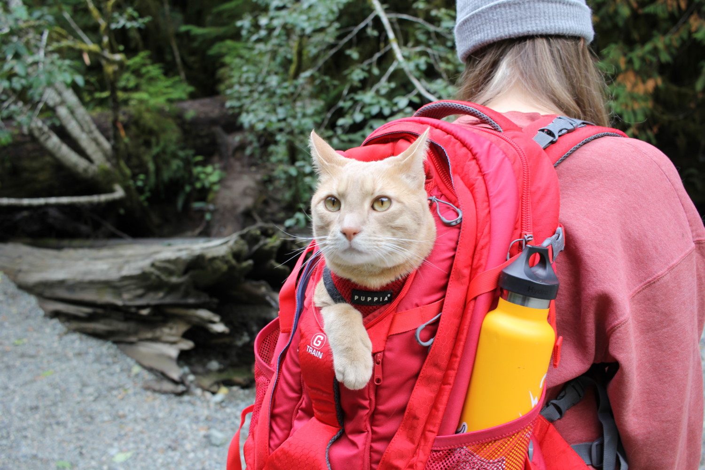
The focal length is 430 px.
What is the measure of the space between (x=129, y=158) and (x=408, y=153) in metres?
6.04

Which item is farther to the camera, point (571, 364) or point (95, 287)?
point (95, 287)

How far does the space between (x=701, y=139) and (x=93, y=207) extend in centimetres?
767

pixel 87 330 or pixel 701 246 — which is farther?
pixel 87 330

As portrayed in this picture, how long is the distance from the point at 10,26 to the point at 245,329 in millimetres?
3751

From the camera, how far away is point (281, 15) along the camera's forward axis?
4.12 meters

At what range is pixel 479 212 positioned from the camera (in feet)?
3.57

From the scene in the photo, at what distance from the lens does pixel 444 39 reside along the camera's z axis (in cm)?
443

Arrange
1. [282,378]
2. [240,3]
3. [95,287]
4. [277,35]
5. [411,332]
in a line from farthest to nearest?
[240,3] → [277,35] → [95,287] → [282,378] → [411,332]

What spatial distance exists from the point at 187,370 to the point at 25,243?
10.9 ft

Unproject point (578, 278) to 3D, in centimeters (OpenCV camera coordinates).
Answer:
(60, 12, 114)

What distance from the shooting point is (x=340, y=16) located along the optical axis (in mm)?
4957

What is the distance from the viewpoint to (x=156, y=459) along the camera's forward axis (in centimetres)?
283

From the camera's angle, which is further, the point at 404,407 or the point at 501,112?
the point at 501,112

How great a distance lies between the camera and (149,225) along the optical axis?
6.47m

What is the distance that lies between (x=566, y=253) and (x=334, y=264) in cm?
65

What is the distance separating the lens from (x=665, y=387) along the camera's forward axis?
111 centimetres

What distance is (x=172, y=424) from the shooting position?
3.15m

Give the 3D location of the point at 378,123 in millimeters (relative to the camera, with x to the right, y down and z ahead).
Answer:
(227, -991, 3807)

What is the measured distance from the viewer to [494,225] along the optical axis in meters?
1.06

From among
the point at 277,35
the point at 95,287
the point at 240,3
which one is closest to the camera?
the point at 95,287

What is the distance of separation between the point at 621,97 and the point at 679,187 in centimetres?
327

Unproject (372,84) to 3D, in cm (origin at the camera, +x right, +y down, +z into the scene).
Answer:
(22, -168, 477)
